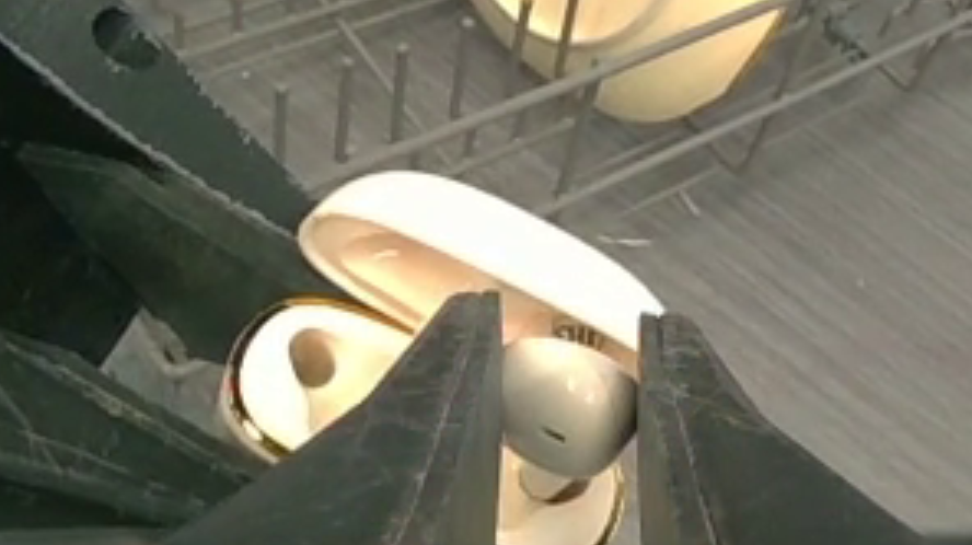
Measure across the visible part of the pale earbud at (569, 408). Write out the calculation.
True size ≈ 1.8 cm
Opposite edges: (569, 343), (569, 487)
Apparent size = 487 - 343 = 144 px
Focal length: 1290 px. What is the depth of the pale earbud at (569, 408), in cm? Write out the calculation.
Depth = focal length · true size / apparent size = 1290 · 1.8 / 144 = 16.1 cm
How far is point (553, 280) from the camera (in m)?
0.16
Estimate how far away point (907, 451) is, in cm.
55.2
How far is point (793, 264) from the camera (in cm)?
59.4
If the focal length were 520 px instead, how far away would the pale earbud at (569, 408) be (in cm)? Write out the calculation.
Depth = focal length · true size / apparent size = 520 · 1.8 / 144 = 6.5 cm
